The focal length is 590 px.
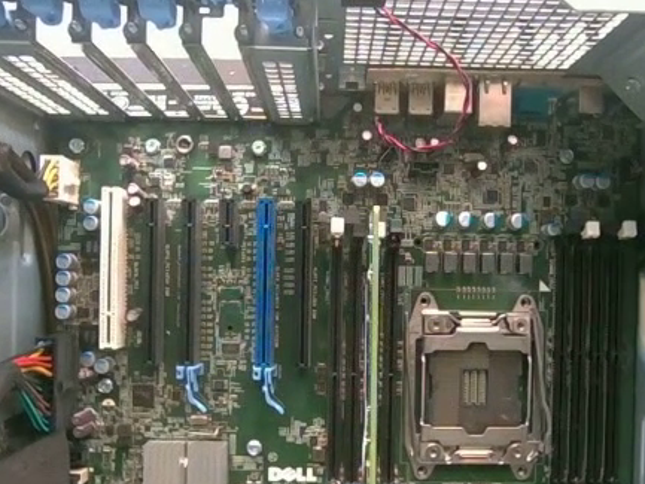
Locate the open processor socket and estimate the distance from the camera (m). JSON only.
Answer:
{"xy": [471, 381], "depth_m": 0.316}

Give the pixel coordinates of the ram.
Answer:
(376,352)

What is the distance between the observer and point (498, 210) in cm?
32.4

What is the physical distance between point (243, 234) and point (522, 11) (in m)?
0.18

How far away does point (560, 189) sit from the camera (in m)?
0.33

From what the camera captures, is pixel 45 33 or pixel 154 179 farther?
pixel 154 179

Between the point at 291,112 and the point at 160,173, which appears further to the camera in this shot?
the point at 160,173

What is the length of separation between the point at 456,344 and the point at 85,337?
202 mm

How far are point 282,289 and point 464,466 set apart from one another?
5.55 inches

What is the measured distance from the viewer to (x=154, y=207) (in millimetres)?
321

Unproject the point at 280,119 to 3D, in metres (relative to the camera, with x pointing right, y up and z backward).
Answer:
(-0.022, 0.065, -0.320)

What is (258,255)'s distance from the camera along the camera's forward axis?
0.32 metres

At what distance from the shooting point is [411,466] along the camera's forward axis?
1.032ft

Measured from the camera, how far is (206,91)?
0.921 ft

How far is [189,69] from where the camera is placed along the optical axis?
0.25m

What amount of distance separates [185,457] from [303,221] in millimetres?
144

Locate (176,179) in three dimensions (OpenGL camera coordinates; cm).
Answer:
(-8.0, 3.4, -32.9)

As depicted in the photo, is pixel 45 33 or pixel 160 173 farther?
pixel 160 173

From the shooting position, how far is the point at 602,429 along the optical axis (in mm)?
313
